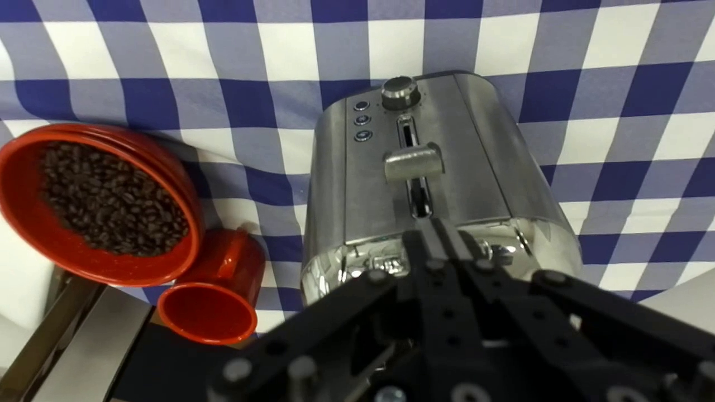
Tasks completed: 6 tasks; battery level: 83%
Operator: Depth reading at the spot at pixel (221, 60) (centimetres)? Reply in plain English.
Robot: That's 31.8 centimetres.
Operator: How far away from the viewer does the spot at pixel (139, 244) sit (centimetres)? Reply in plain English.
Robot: It's roughly 38.8 centimetres from the lens.
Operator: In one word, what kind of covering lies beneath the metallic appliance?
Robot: Tablecloth
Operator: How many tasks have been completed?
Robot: A total of 6 tasks have been completed.
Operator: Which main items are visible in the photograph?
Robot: A metallic toaster, a red bowl of coffee beans, a red mug, a checkered cloth and part of a black gripper are visible.
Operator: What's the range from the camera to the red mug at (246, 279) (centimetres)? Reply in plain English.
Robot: Approximately 38.3 centimetres.
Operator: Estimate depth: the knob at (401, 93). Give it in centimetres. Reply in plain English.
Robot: I'd say 26.6 centimetres.
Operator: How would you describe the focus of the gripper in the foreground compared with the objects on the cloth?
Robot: The gripper in the foreground appears somewhat blurred, whereas the objects on the cloth are clearer.
